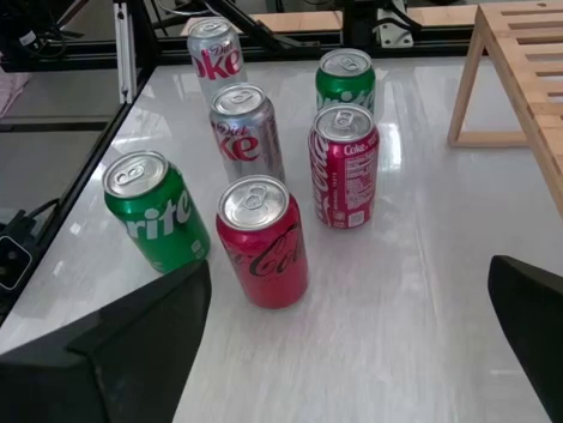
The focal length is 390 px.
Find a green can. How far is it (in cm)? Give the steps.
Pixel: (146, 197)
Edge pixels: (124, 224), (189, 195)
Size in pixels = sqrt((189 - 124)^2 + (224 - 195)^2) = 71 px
Physical size: about 5.9 cm
Depth = focal length * physical size / size in pixels = 390 * 5.9 / 71 = 32.4 cm
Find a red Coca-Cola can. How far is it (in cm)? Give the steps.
Pixel: (259, 211)
Edge pixels: (226, 248), (301, 236)
Size in pixels = sqrt((301 - 226)^2 + (248 - 236)^2) = 76 px
Physical size: about 5.9 cm
Depth = focal length * physical size / size in pixels = 390 * 5.9 / 76 = 30.3 cm
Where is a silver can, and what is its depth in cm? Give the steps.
Pixel: (242, 120)
Edge pixels: (215, 140), (276, 130)
Size in pixels = sqrt((276 - 215)^2 + (140 - 130)^2) = 62 px
Physical size: about 6.2 cm
Depth = focal length * physical size / size in pixels = 390 * 6.2 / 62 = 39.0 cm
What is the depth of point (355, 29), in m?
0.623
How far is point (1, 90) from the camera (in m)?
2.289
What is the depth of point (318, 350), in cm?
34.3
